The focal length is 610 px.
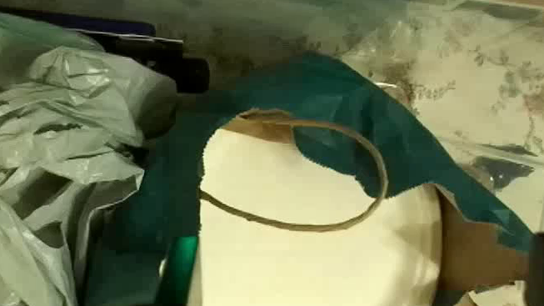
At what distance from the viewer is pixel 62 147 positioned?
1.251 feet

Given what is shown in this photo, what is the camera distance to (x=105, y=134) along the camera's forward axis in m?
0.406

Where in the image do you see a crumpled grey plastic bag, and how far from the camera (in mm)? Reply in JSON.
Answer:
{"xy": [49, 134], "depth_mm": 371}

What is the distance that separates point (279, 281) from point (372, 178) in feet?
0.440

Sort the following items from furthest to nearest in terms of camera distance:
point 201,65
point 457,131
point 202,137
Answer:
point 457,131 > point 201,65 > point 202,137

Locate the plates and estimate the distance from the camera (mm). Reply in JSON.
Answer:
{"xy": [316, 284], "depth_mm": 503}

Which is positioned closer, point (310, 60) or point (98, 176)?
point (98, 176)

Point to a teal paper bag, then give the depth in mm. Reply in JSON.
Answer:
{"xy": [300, 81], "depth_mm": 453}

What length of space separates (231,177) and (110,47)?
0.169 metres

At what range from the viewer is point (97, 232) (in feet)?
1.471

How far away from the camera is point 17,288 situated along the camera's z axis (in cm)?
40.2

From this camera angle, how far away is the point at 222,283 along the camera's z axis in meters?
0.479

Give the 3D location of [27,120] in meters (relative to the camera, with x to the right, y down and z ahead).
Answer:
(-0.147, -0.019, 0.365)

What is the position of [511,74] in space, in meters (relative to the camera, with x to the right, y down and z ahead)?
(0.241, -0.079, 0.631)

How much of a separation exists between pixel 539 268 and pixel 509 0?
0.339 m

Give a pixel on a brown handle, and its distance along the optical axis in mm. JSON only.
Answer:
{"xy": [383, 178], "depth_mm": 411}

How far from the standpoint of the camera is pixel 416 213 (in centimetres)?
52.6

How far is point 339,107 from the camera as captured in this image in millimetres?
446

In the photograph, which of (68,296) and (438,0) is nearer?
(68,296)

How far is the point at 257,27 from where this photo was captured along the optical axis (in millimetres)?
606

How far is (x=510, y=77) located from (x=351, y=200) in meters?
0.239
